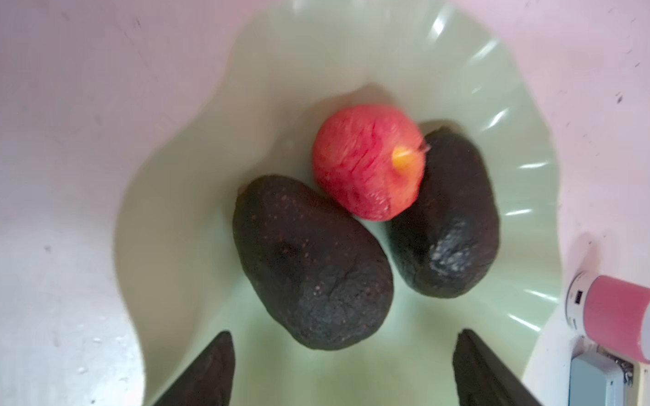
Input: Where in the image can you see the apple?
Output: x=368, y=163
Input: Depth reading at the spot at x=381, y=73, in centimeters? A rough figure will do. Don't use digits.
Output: fifteen centimetres
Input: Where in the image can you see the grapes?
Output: can't see any grapes
